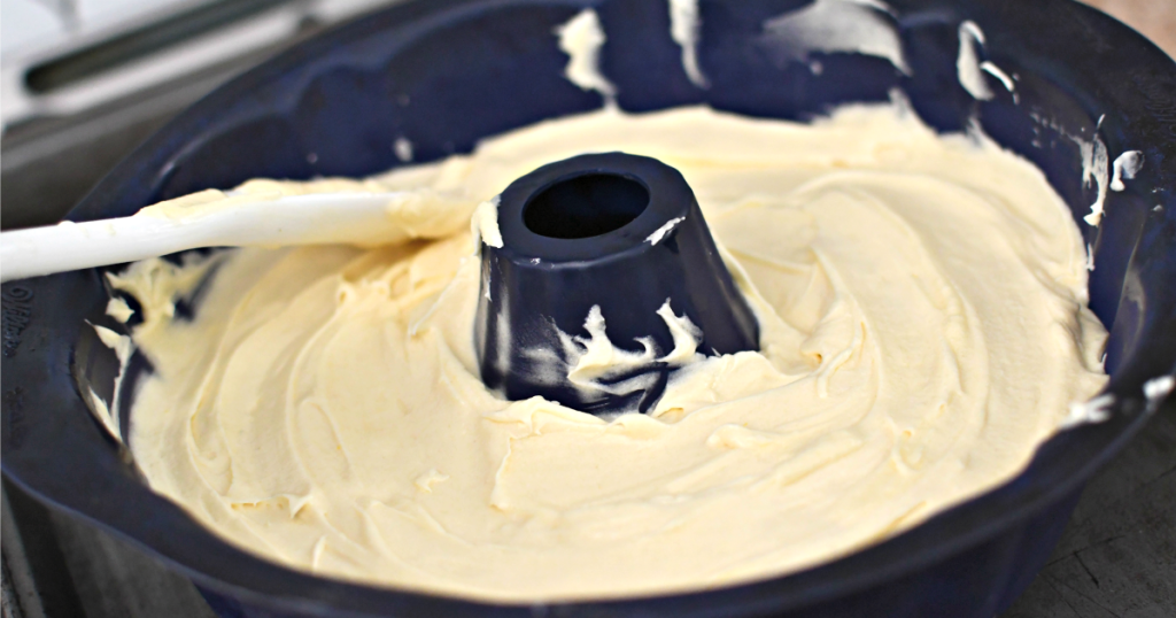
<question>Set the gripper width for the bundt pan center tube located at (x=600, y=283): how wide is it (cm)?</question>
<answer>around 5.8 centimeters</answer>
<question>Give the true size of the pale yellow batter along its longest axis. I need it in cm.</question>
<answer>around 21.7 centimeters</answer>
